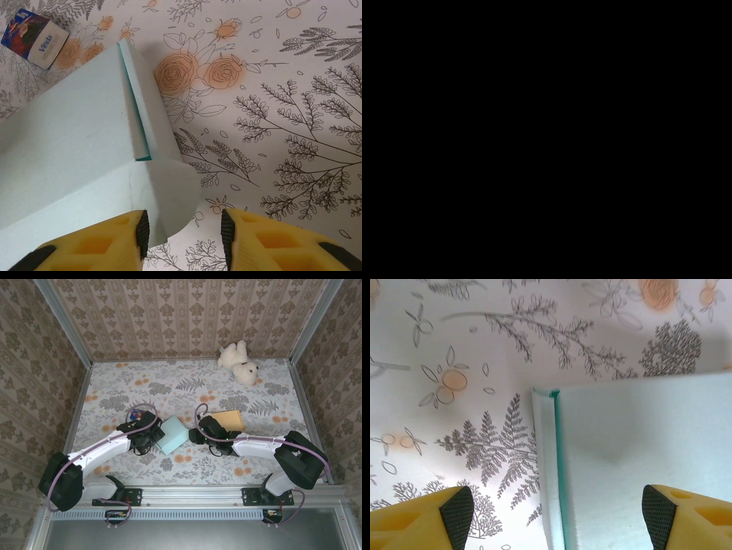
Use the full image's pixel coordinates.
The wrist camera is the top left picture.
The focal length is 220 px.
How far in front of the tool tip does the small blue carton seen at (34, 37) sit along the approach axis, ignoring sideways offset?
190 millimeters
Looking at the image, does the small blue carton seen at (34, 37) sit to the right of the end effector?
no
